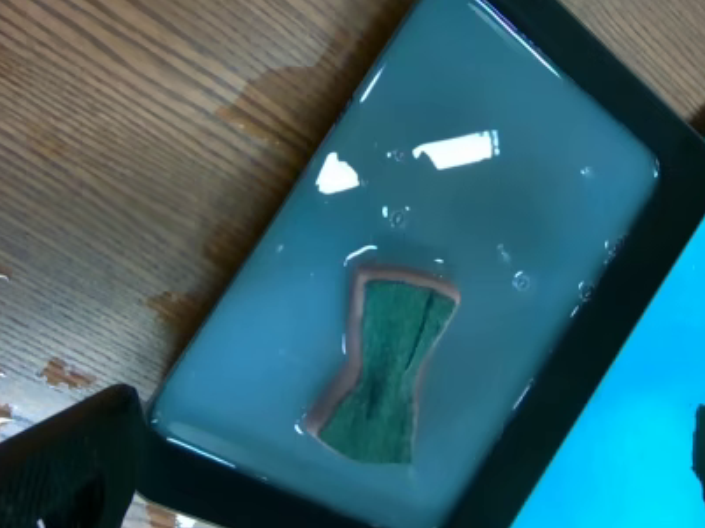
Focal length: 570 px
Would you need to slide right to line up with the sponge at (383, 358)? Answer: no
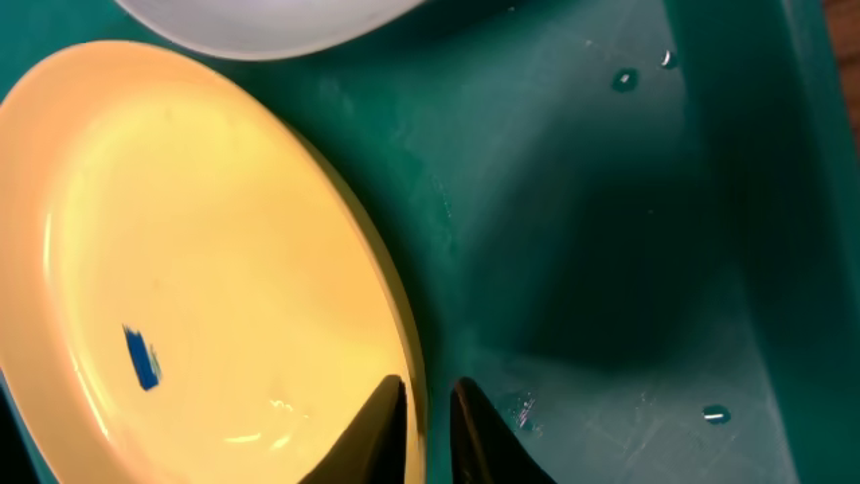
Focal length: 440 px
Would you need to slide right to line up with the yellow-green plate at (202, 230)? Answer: no
